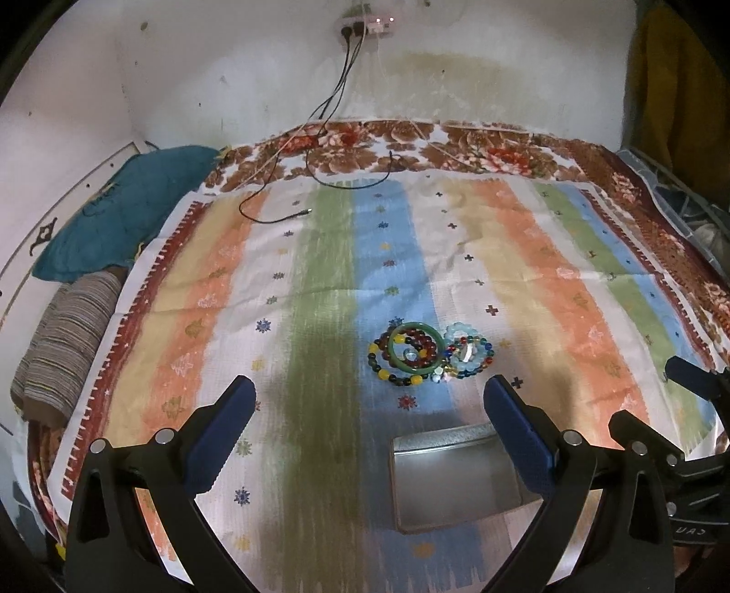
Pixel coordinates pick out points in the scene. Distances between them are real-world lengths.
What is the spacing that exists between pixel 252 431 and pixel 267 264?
297 mm

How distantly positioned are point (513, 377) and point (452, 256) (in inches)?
9.21

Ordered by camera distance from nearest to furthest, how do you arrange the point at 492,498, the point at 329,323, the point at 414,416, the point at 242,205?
the point at 492,498 → the point at 414,416 → the point at 329,323 → the point at 242,205

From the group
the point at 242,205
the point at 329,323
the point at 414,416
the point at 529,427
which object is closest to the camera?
the point at 529,427

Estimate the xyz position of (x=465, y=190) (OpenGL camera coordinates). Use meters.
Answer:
(0.236, 0.271, -0.625)

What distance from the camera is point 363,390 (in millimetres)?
320

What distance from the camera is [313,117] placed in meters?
0.806

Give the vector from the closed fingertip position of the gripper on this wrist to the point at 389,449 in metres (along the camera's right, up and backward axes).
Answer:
(0.021, -0.125, -0.140)

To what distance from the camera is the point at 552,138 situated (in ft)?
2.577

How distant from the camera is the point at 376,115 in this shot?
2.659 ft

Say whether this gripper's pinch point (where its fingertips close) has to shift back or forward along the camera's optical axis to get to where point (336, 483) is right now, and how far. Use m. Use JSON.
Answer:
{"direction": "forward", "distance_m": 0.113}

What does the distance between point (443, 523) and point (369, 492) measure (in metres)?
0.085

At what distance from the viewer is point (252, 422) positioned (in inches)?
11.29

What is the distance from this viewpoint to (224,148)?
2.690ft

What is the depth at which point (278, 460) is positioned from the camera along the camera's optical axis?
25.7 cm

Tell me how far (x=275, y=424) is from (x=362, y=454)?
104 mm

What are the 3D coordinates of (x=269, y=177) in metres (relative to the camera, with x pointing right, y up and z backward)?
(-0.286, 0.354, -0.711)

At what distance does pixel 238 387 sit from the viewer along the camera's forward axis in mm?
98

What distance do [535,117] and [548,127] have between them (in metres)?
0.075

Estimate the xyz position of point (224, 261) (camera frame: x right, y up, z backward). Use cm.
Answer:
(-28.1, 7.7, -48.9)

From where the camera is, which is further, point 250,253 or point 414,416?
point 250,253

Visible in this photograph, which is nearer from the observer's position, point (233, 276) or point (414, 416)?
point (414, 416)

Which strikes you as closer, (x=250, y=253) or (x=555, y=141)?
(x=250, y=253)

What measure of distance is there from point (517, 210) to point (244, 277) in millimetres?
604

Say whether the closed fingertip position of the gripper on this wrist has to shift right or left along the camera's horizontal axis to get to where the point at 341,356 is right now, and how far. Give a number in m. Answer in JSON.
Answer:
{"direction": "left", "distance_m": 0.036}

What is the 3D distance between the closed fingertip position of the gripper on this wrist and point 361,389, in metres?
0.203

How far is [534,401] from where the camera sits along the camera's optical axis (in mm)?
288
